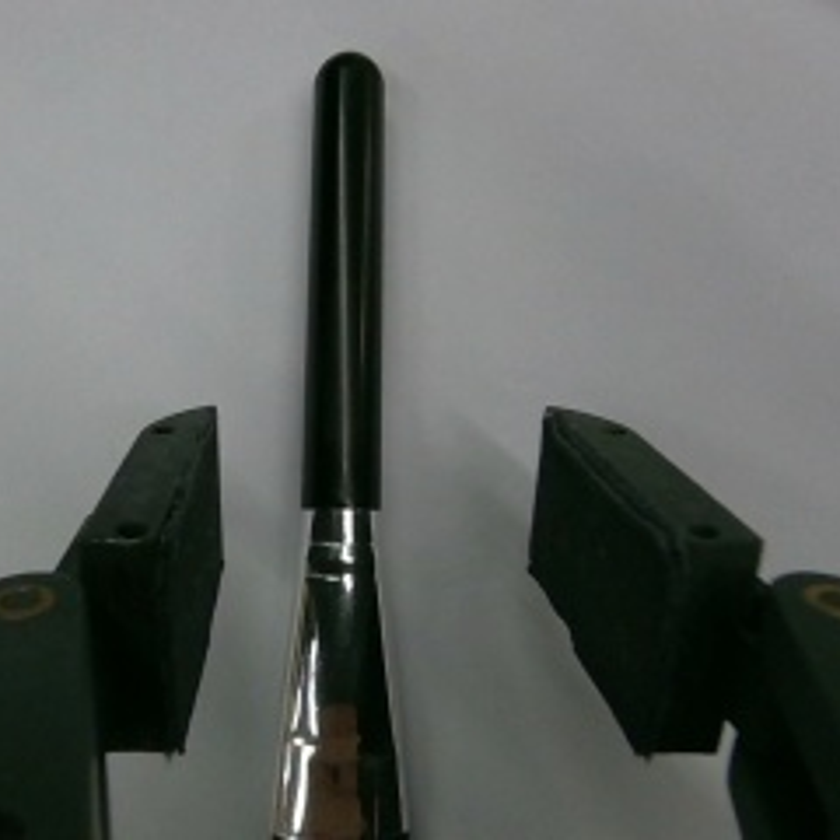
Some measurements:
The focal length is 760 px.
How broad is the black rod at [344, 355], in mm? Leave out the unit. 11
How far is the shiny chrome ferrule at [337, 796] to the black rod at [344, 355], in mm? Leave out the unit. 59
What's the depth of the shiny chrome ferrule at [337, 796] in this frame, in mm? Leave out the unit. 89
